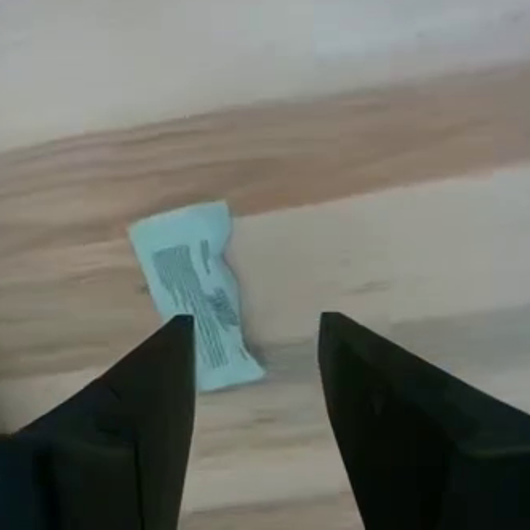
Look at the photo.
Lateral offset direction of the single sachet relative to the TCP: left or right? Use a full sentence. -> Relative to the gripper, the single sachet is on the left.
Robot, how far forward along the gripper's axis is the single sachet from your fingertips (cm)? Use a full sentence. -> Projected onto the approach axis, the distance from the fingertips to the single sachet comes to 6.0 cm.
